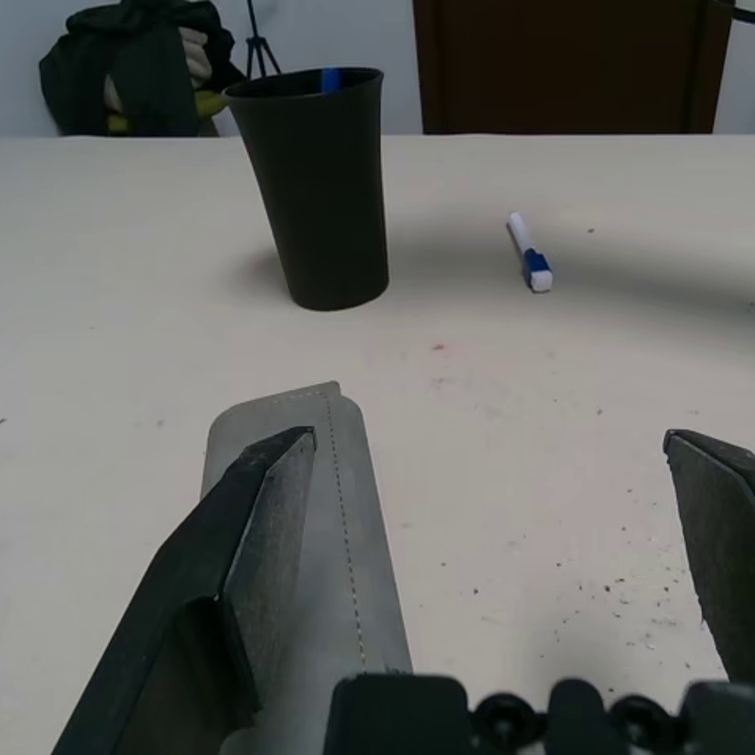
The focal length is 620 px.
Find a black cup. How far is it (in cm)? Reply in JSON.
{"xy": [313, 142], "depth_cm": 28.8}
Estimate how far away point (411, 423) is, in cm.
25.9
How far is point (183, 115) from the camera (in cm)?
145.8
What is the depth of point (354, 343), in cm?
31.8
